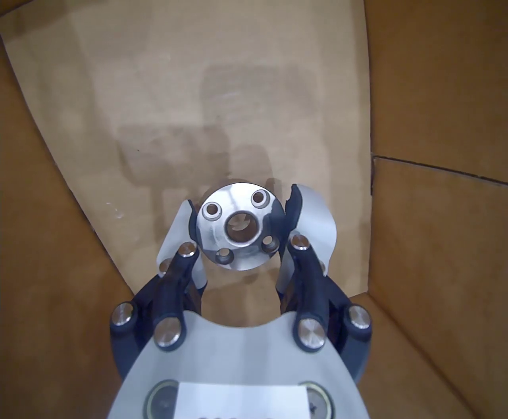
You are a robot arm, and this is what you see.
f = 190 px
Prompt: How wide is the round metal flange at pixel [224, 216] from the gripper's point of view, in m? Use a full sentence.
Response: Side to side, the width of the round metal flange at pixel [224, 216] is about 0.048 m.

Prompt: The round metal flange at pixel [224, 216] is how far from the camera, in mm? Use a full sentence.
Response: The depth of the round metal flange at pixel [224, 216] is 107 mm.

